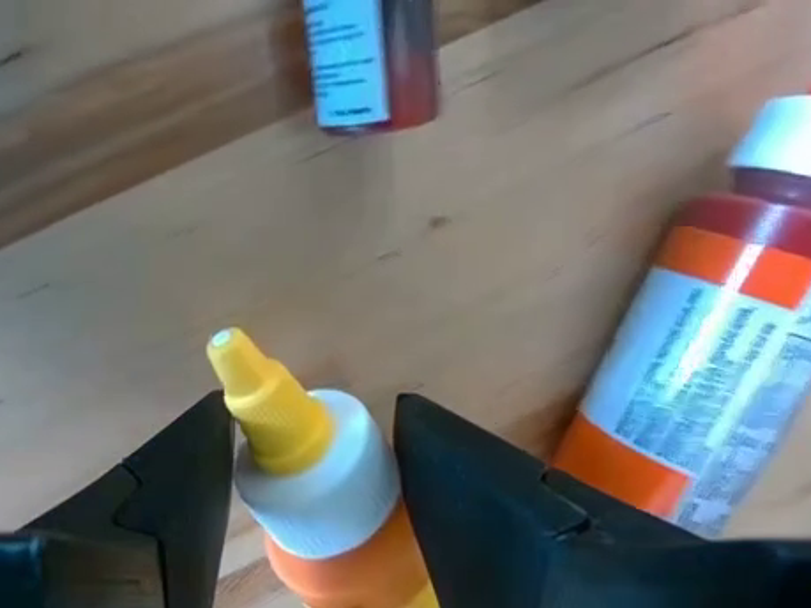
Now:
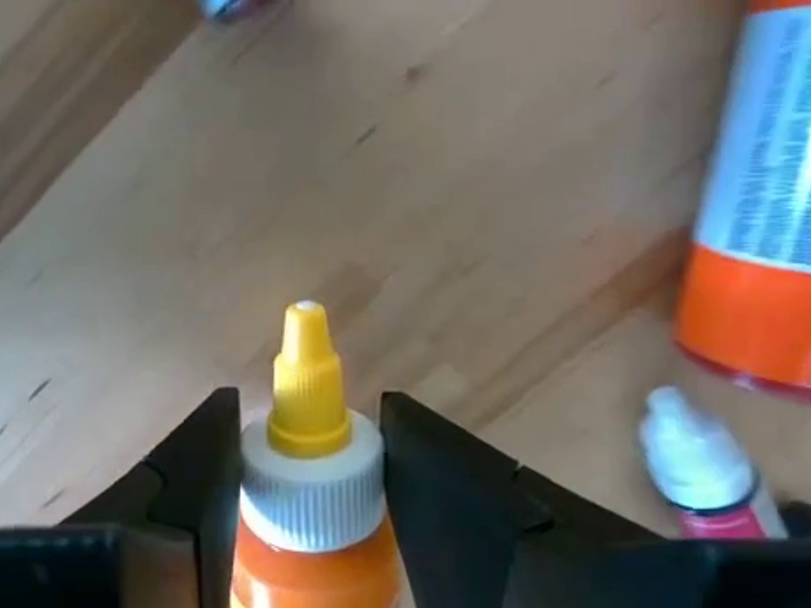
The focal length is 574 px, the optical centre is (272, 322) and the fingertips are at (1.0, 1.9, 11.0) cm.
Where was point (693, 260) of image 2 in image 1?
[575, 425]
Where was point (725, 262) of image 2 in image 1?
[610, 439]
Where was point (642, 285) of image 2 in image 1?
[532, 433]
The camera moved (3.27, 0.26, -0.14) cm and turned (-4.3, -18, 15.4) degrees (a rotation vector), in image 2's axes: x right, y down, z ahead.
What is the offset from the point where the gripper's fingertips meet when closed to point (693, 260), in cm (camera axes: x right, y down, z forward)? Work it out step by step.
Same point in image 1: (575, 425)
Lens distortion: small
Without the rotation = (575, 425) rotated by (4.3, 18, -15.4) degrees = (875, 268)
Shift in x = 875 - 693 = 182 px
Pixels from centre = 875 - 272 = 603 px
Depth = (focal length * move right - pixels from centre * move ahead) / shift = (574 * 3.27 - 603 * (-0.14)) / 182 = (1876.98 - (-84.42)) / 182 = 1961.4 / 182 = 10.8 cm
Right of the camera = (x - centre x) * depth / focal length = (693 - 272) * 10.8 / 574 = 7.9 cm
Down from the camera = (y - centre y) * depth / focal length = (260 - 322) * 10.8 / 574 = -1.2 cm
From the fingertips = (right, down, depth) - fingertips = (7.9, -1.2, 10.8) - (1.0, 1.9, 11.0) = (6.9, -3.1, -0.2) cm
Between the fingers? no
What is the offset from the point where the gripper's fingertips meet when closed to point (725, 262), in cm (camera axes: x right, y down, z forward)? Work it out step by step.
Same point in image 1: (610, 439)
Lens distortion: small
Without the rotation = (610, 439) rotated by (4.3, 18, -15.4) degrees = (936, 273)
Shift in x = 936 - 725 = 211 px
Pixels from centre = 936 - 272 = 664 px
Depth = (focal length * move right - pixels from centre * move ahead) / shift = (574 * 3.27 - 664 * (-0.14)) / 211 = (1876.98 - (-92.96)) / 211 = 1969.94 / 211 = 9.3 cm
Right of the camera = (x - centre x) * depth / focal length = (725 - 272) * 9.3 / 574 = 7.3 cm
Down from the camera = (y - centre y) * depth / focal length = (262 - 322) * 9.3 / 574 = -1.0 cm
From the fingertips = (right, down, depth) - fingertips = (7.3, -1.0, 9.3) - (1.0, 1.9, 11.0) = (6.3, -2.9, -1.7) cm
Between the fingers? no
